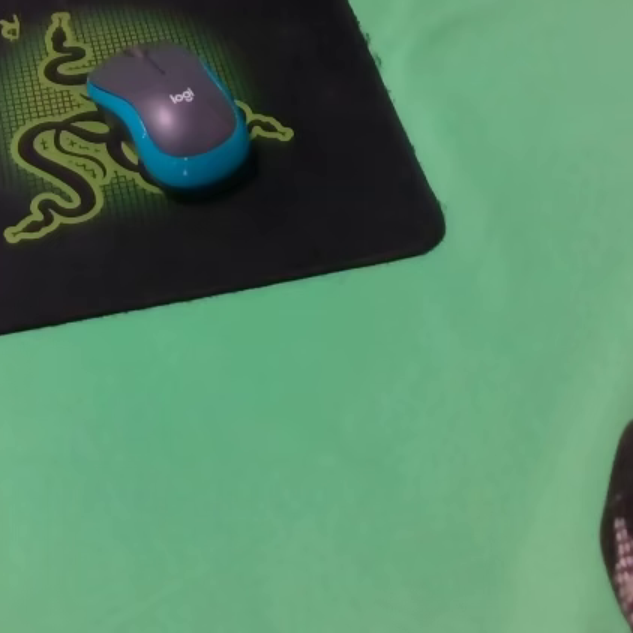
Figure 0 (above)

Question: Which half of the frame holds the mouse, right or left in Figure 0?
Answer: left

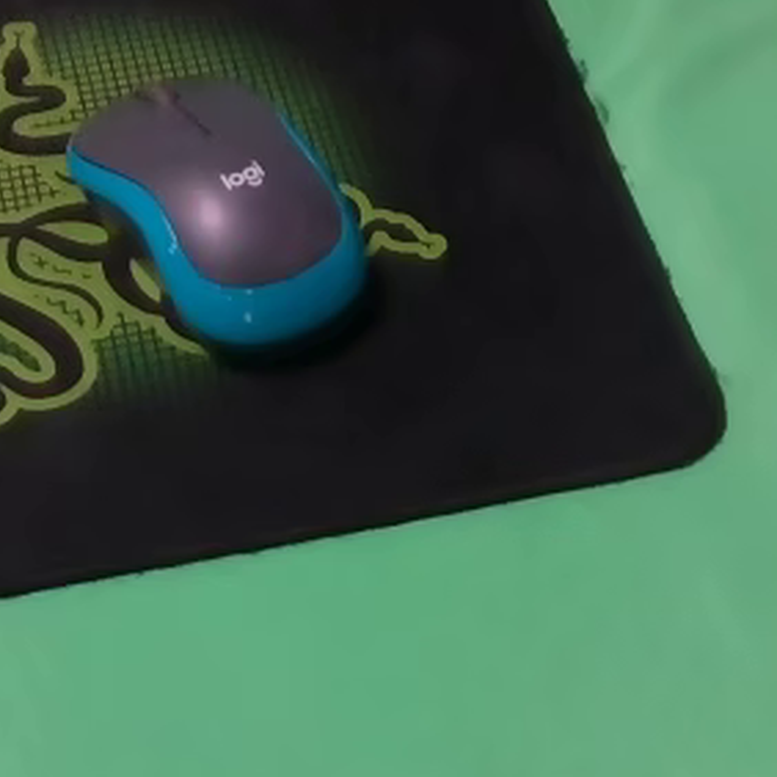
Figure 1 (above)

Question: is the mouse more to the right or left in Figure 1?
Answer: left

